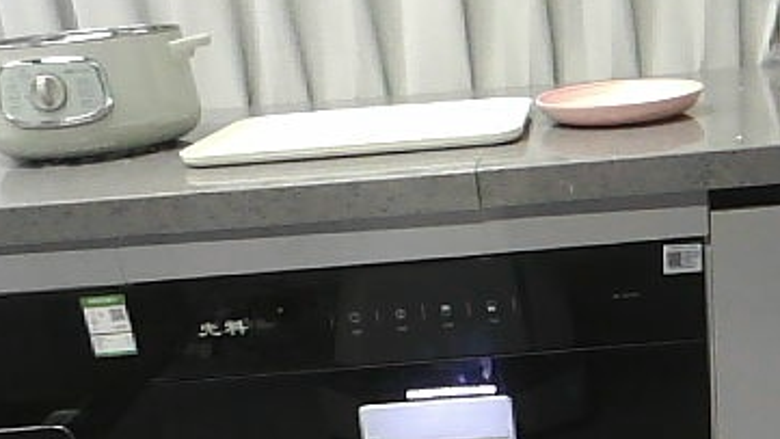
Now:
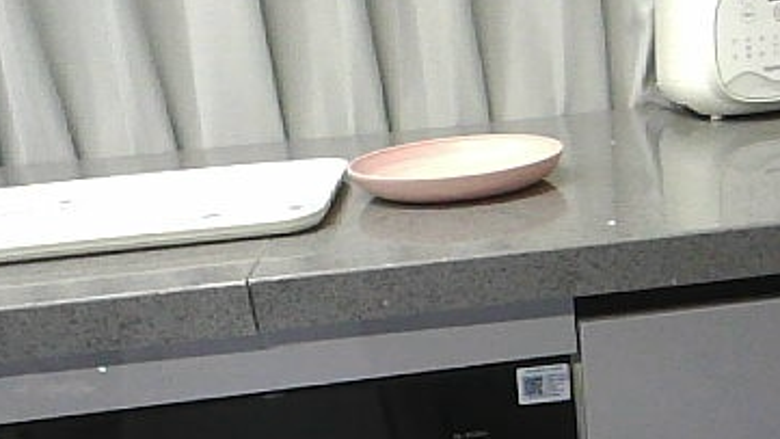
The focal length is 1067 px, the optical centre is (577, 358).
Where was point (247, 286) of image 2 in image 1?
[475, 173]
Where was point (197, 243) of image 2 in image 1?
[430, 150]
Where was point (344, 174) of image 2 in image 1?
[532, 105]
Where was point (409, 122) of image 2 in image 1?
[572, 76]
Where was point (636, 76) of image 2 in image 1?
[763, 39]
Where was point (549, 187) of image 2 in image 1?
[688, 118]
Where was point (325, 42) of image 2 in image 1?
[508, 10]
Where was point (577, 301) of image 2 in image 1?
[711, 194]
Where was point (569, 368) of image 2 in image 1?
[702, 247]
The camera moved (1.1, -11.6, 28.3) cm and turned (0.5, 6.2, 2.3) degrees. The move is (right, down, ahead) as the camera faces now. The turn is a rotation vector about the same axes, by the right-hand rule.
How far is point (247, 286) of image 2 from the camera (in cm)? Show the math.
Match in image 1: (475, 173)
Lens distortion: small
With the camera's turn undone = (475, 173) rotated by (-0.5, -6.2, -2.3) degrees = (350, 186)
Parallax in x = 350 - 247 = 103 px
Pixels from centre = 350 - 577 = -227 px
Depth = (focal length * move right - pixels from centre * move ahead) / parallax = (1067 * 1.1 - (-227) * 28.3) / 103 = (1173.7 - (-6424.1)) / 103 = 7597.8 / 103 = 73.8 cm
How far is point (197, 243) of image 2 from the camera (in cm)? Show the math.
Match in image 1: (430, 150)
Lens distortion: small
With the camera's turn undone = (430, 150) rotated by (-0.5, -6.2, -2.3) degrees = (302, 164)
Parallax in x = 302 - 197 = 105 px
Pixels from centre = 302 - 577 = -275 px
Depth = (focal length * move right - pixels from centre * move ahead) / parallax = (1067 * 1.1 - (-275) * 28.3) / 105 = (1173.7 - (-7782.5)) / 105 = 8956.2 / 105 = 85.3 cm
